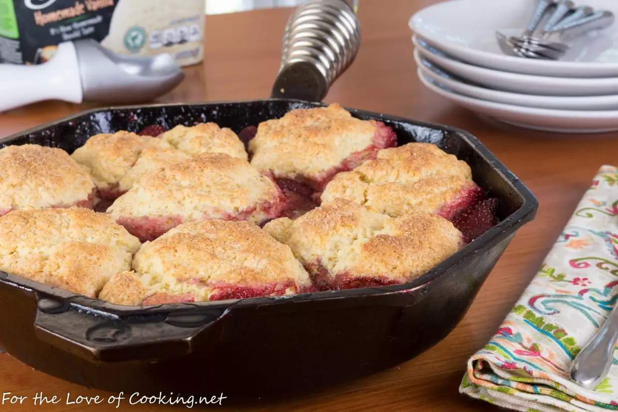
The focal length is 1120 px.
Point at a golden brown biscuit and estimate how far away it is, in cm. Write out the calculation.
Position in the image: (208, 266)
Edges: (106, 285), (297, 260)
Apparent span = sqrt((297 - 106)**2 + (285 - 260)**2) = 193 px
Actual span ~ 9.2 cm
Distance from the camera = focal length * actual span / apparent span = 1120 * 9.2 / 193 = 53.4 cm
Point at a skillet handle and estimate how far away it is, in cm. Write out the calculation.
Position in the image: (121, 333)
Edges: (35, 331), (211, 329)
Apparent span = sqrt((211 - 35)**2 + (331 - 329)**2) = 176 px
Actual span ~ 7.4 cm
Distance from the camera = focal length * actual span / apparent span = 1120 * 7.4 / 176 = 47.1 cm
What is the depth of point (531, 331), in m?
0.584
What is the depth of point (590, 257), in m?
0.665
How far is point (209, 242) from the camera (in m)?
0.544
